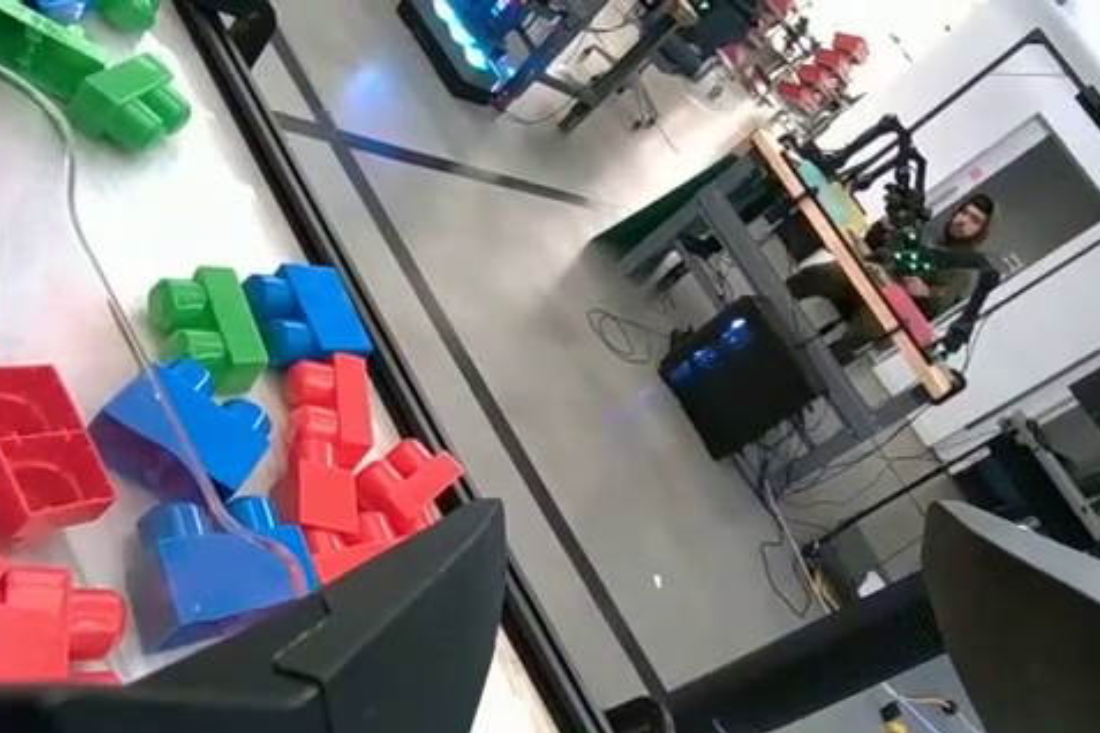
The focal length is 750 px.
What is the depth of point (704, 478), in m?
2.959
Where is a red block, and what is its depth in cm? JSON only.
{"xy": [21, 436], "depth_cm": 28.6}
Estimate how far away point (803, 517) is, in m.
3.420
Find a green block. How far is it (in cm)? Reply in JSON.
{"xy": [201, 314], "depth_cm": 39.9}
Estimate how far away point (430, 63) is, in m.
3.135
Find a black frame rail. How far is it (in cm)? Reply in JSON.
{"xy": [529, 630], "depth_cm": 46.4}
